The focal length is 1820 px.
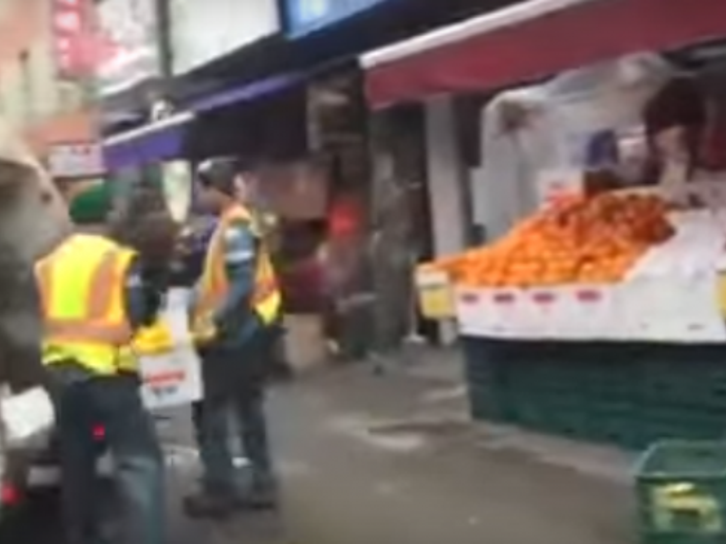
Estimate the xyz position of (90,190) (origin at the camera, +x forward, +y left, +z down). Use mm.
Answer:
(8047, 1208, -363)

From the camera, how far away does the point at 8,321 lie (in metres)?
9.59

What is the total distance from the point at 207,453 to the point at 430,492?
3.92 feet

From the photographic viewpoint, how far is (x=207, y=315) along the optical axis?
8.95 m

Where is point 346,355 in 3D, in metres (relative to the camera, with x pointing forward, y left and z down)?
(16.80, 0.15, 0.77)

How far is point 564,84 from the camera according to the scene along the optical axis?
40.3 ft

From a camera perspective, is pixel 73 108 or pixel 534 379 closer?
pixel 534 379

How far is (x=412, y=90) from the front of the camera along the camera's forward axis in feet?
33.3

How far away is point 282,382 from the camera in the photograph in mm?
15908

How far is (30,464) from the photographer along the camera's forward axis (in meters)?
7.72

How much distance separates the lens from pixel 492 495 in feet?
30.6

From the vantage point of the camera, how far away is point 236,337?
8.92m

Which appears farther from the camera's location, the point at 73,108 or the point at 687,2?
the point at 73,108

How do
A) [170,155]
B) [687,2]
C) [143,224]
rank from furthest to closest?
[170,155] > [143,224] > [687,2]

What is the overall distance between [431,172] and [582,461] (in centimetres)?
700

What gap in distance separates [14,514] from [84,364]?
5.44 feet

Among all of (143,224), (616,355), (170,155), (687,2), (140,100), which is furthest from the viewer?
(140,100)

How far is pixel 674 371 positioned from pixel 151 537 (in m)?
3.27

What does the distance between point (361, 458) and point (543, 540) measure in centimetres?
306

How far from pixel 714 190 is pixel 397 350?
704 cm

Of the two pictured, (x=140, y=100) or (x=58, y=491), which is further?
(x=140, y=100)

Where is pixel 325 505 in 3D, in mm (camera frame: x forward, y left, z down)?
(9451, 193, 1213)

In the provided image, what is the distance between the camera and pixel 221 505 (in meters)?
9.25
